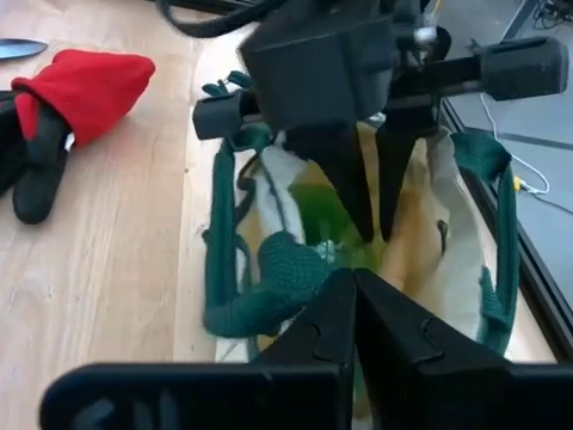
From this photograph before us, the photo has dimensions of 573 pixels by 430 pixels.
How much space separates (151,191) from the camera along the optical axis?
0.320m

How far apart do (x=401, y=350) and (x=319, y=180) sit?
148mm

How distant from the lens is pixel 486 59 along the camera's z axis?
15.9cm

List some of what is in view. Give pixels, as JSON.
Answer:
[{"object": "green loop handle", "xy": [276, 287]}]

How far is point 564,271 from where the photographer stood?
1559mm

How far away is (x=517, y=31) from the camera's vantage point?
2502 millimetres

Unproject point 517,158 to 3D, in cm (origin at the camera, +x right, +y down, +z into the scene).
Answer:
(127.2, -31.3, 203.9)

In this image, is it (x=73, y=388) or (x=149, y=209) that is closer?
(x=73, y=388)

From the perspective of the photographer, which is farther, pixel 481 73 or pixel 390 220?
pixel 390 220

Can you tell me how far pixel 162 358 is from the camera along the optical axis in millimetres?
242

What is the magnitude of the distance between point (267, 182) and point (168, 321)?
136mm

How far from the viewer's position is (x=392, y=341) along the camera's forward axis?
0.220 feet

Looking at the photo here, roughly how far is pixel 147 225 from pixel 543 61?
267 mm

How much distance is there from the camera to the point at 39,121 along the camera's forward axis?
0.914 ft

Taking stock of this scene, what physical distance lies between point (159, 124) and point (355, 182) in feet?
0.793

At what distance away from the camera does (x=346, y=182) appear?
0.641 feet

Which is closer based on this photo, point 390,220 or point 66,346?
point 390,220

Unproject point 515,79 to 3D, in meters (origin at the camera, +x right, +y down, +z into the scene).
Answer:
(0.095, -0.056, 0.154)
